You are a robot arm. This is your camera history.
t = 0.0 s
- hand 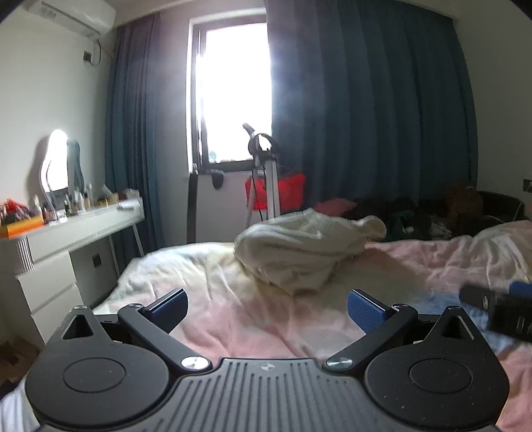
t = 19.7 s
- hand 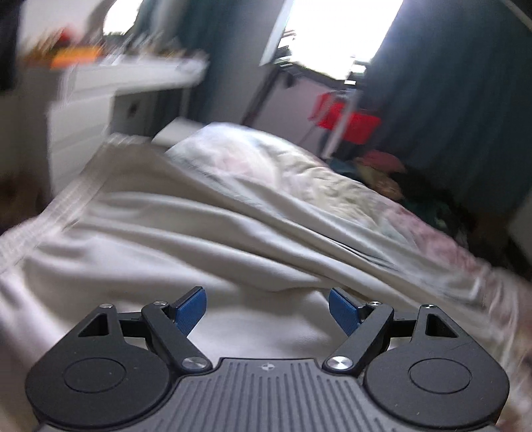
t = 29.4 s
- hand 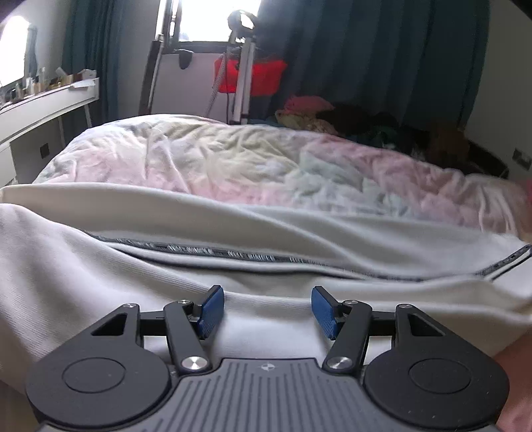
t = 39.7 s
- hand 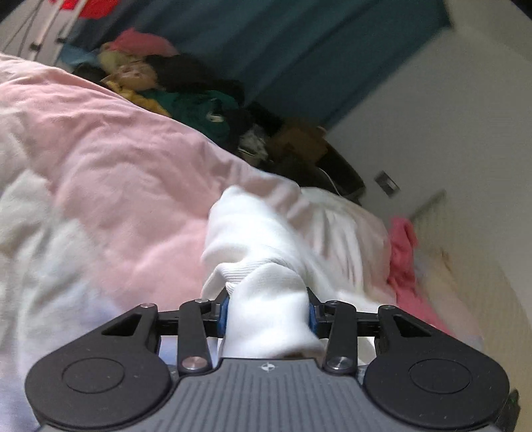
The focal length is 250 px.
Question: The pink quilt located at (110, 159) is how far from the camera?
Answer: 20 cm.

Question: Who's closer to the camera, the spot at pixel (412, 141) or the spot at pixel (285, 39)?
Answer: The spot at pixel (285, 39).

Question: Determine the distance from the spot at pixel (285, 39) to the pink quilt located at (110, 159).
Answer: 130 cm.

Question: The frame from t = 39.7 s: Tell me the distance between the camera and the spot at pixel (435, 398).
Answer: 4 cm.

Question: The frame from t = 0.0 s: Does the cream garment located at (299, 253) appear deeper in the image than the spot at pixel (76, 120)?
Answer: No.

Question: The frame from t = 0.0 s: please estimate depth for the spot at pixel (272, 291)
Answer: 55 cm.

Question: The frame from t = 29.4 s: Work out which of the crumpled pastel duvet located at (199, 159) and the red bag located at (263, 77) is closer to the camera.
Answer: The crumpled pastel duvet.

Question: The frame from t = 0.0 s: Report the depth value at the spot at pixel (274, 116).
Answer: 159 cm.

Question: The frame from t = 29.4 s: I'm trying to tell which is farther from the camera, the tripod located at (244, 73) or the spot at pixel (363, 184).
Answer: The tripod located at (244, 73).

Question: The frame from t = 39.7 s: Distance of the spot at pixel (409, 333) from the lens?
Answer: 8 cm.

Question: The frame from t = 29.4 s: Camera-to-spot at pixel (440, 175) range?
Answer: 53 cm.

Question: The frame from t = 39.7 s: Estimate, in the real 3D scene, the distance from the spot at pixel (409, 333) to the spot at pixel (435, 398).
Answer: 4 cm.

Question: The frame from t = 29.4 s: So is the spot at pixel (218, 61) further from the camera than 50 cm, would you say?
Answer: Yes.

